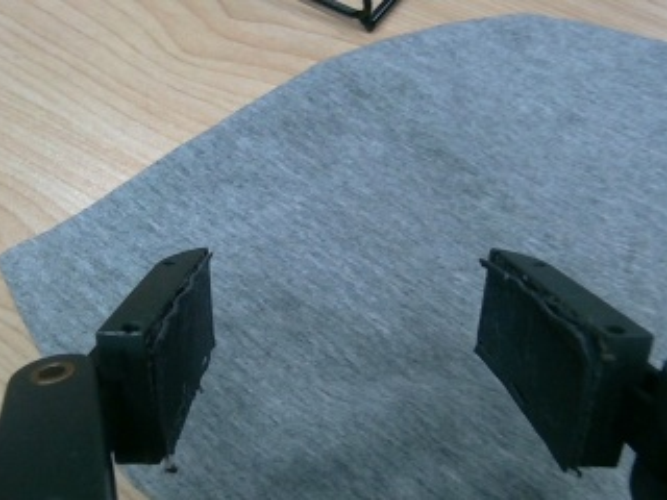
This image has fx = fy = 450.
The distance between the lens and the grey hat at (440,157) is 5.7 in.
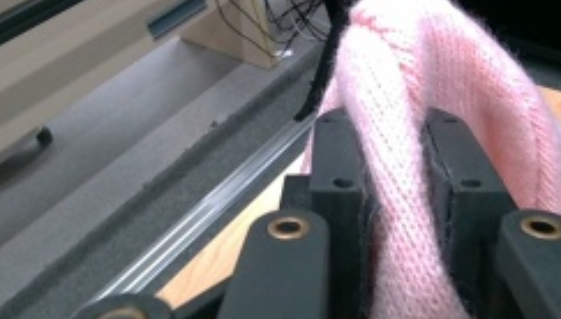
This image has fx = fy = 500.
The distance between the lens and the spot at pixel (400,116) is 4.1 in.
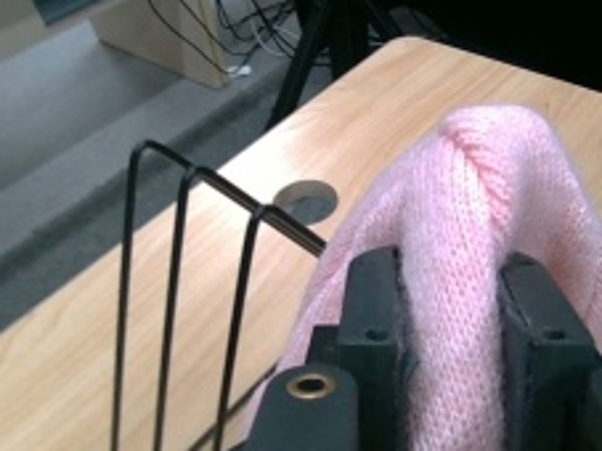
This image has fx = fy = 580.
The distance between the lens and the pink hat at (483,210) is 3.7 in.
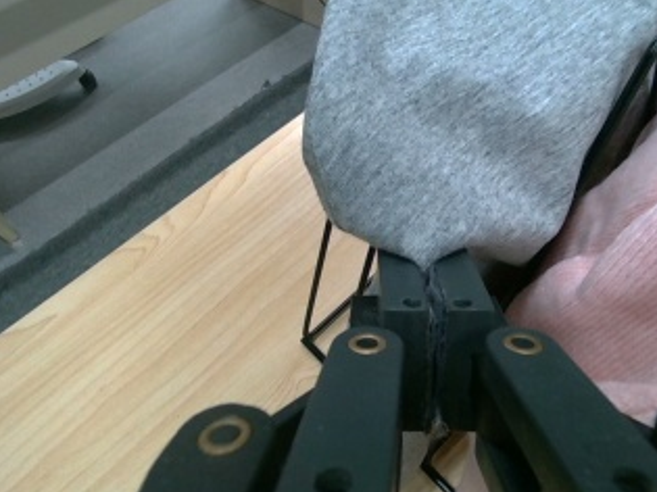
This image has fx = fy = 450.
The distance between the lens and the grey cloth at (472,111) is 3.7 in.
